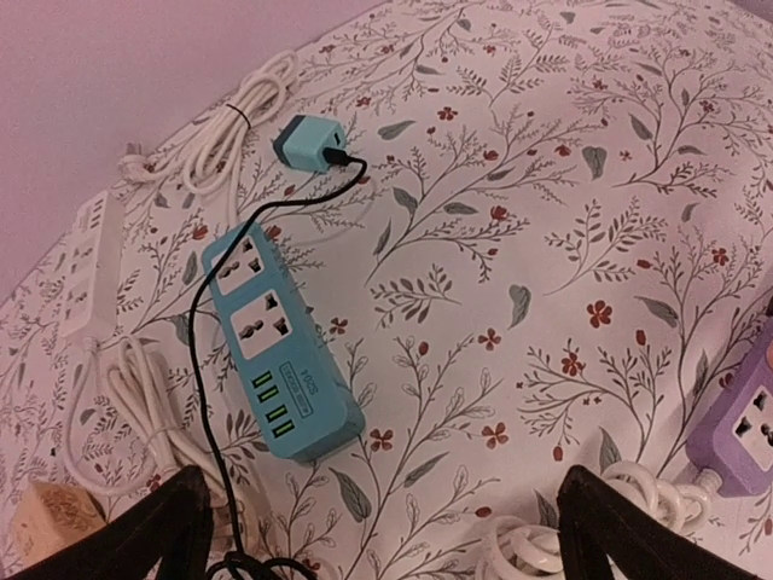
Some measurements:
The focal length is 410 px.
Which way must the white power strip at 91,259 move to reach the teal power strip at 278,351, left or right?
1: right
2: left
1
Someone wants to drag the teal charger at 309,143 to the white power strip at 91,259. Do they drag it right or left in the picture?
1: left
2: right
1
If the camera-carrying gripper advances 0.3 m, do the fingertips travel past the point even with the teal power strip at 278,351?
1: No
2: Yes
2
